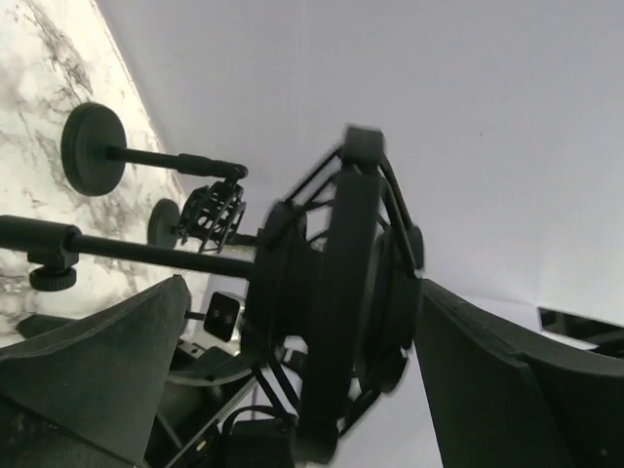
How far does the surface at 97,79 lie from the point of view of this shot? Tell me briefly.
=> Estimated at 17.7 inches.
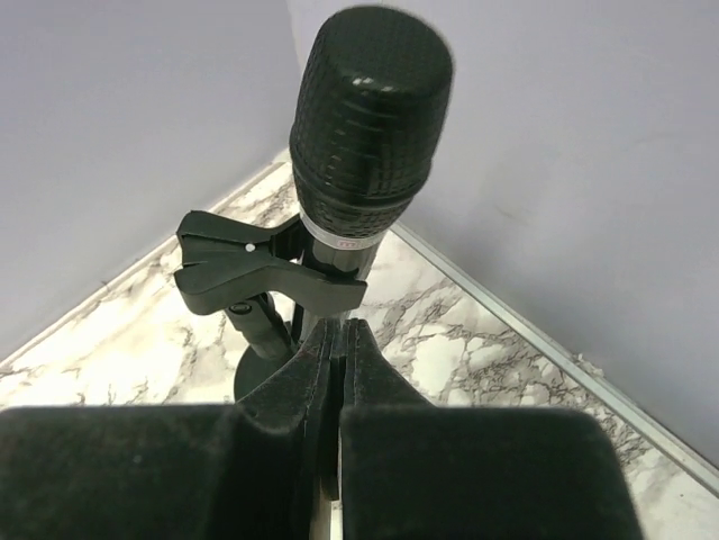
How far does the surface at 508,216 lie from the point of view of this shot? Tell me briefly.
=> Estimated at 14.4 inches.
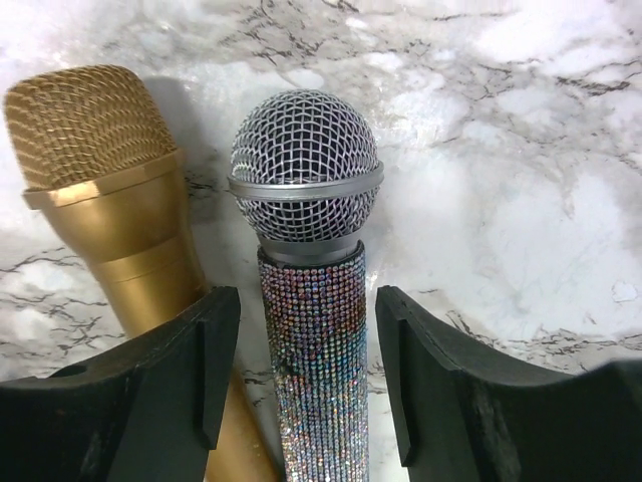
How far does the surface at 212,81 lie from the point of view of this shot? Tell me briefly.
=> Estimated at 5.7 inches.
